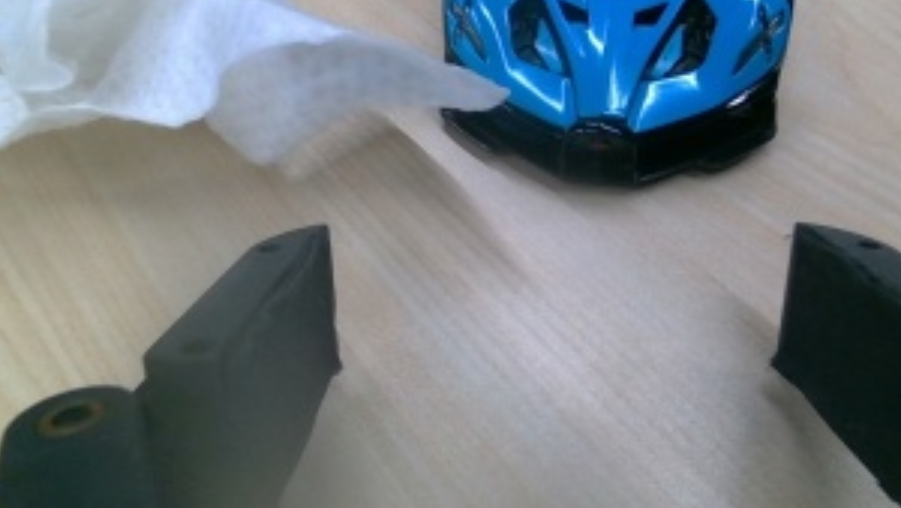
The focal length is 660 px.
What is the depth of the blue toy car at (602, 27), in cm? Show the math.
Physical size ≈ 6.4 cm
Edge pixels: (445, 27), (791, 27)
Size in the image = 791 - 445 = 346 px
Depth = focal length · physical size / size in the image = 660 · 6.4 / 346 = 12.2 cm
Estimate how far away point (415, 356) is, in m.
0.112
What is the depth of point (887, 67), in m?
0.139
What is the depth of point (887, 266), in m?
0.075
